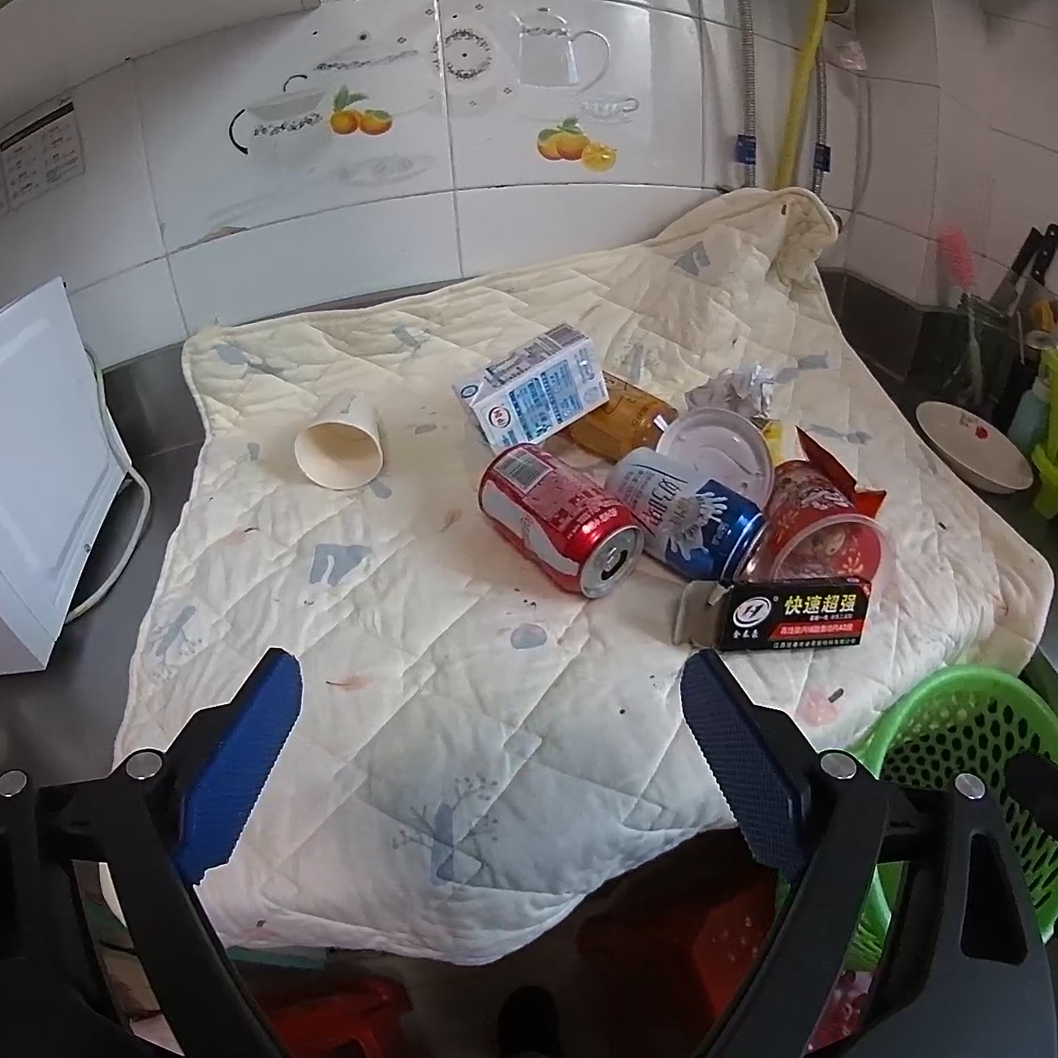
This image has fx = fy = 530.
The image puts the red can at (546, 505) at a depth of 32.8 centimeters.
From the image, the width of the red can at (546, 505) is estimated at 6.4 centimeters.
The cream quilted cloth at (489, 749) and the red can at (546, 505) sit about 15.1 centimeters from each other.
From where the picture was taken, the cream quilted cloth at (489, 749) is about 26.4 centimeters away.
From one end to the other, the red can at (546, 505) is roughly 11.8 centimeters.
